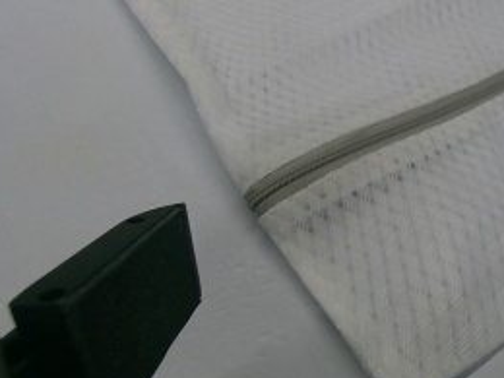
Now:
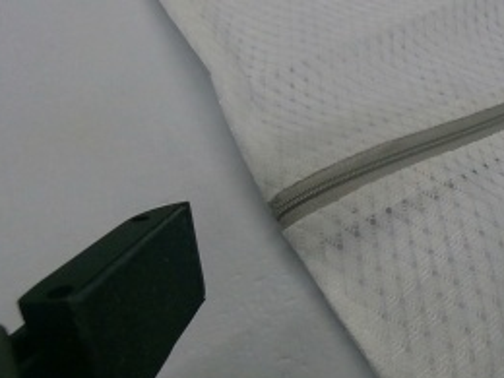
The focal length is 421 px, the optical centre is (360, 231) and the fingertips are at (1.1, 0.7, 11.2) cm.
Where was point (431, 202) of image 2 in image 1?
[395, 183]
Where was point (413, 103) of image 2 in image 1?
[380, 95]
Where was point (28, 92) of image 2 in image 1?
[26, 114]
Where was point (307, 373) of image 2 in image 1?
[285, 346]
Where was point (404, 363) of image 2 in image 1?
[370, 329]
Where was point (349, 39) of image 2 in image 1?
[318, 43]
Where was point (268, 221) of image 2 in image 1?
[247, 214]
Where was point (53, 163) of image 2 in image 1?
[51, 177]
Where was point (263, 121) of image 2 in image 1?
[237, 123]
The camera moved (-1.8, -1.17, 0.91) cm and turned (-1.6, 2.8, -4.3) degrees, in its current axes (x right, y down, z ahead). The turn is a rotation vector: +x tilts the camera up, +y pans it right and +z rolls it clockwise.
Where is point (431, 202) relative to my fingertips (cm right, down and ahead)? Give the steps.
Same point in image 1: (395, 183)
Lens distortion: small
Corrected for the turn = (395, 183) rotated by (1.6, -2.8, 4.3) degrees = (378, 173)
Shift in x = 378 − 431 = -53 px
Pixels from centre = 378 − 360 = 18 px
Depth = (focal length × move right − pixels from centre × move ahead) / shift = (421 × (-1.8) − 18 × 0.91) / (-53) = (-757.8 − 16.38) / (-53) = -774.18 / (-53) = 14.6 cm
Right of the camera = (x − centre x) × depth / focal length = (431 − 360) × 14.6 / 421 = 2.5 cm
Down from the camera = (y − centre y) × depth / focal length = (202 − 231) × 14.6 / 421 = -1.0 cm
From the fingertips = (right, down, depth) − fingertips = (2.5, -1.0, 14.6) − (1.1, 0.7, 11.2) = (1.4, -1.7, 3.4) cm
Between the fingers? no
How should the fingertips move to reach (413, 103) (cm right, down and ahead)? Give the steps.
Same point in image 1: (380, 95)
Lens distortion: small
Corrected for the turn = (380, 95) rotated by (1.6, -2.8, 4.3) degrees = (370, 83)
Shift in x = 370 − 413 = -43 px
Pixels from centre = 370 − 360 = 10 px
Depth = (focal length × move right − pixels from centre × move ahead) / shift = (421 × (-1.8) − 10 × 0.91) / (-43) = (-757.8 − 9.1) / (-43) = -766.9 / (-43) = 17.8 cm
Right of the camera = (x − centre x) × depth / focal length = (413 − 360) × 17.8 / 421 = 2.2 cm
Down from the camera = (y − centre y) × depth / focal length = (103 − 231) × 17.8 / 421 = -5.4 cm
From the fingertips = (right, down, depth) − fingertips = (2.2, -5.4, 17.8) − (1.1, 0.7, 11.2) = (1.1, -6.1, 6.6) cm
Between the fingers? no
